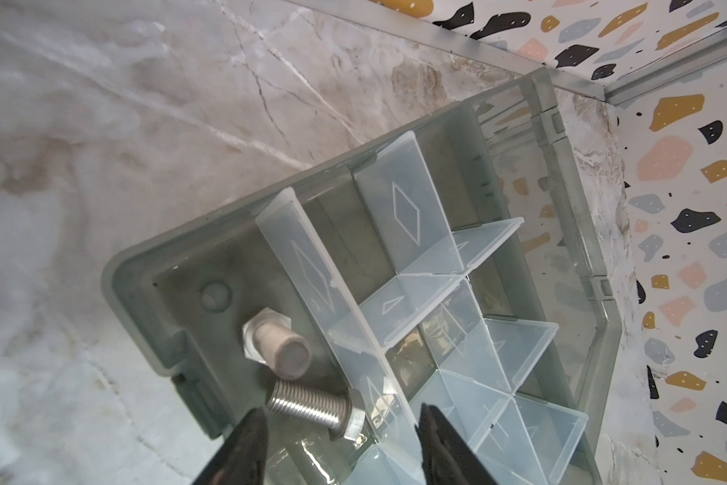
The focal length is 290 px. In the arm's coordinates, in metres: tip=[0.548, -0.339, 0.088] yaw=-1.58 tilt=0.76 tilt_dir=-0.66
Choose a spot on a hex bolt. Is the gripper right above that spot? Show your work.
Hex bolt: at (332, 411)
Going straight down, the gripper lands at: (286, 383)
Gap right in the picture ≈ 0.023 m
Gap up in the picture ≈ -0.015 m
Picture right, in the arm's axes = (cos(yaw), sin(yaw)) = (cos(-1.58), sin(-1.58)) = (-0.009, -1.000)
Picture up, in the arm's axes = (-sin(yaw), cos(yaw)) = (1.000, -0.009)
Move = gap right · picture right + gap up · picture up = 0.023 · (-0.009, -1.000) + (-0.015) · (1.000, -0.009) = (-0.015, -0.023) m
New position = tip + move = (0.548, -0.339) + (-0.015, -0.023) = (0.533, -0.362) m
Distance to move = √((-0.015)² + (-0.023)²) = 0.027 m
Lined up (within 0.02 m)? 0.027 ≥ 0.02, so no
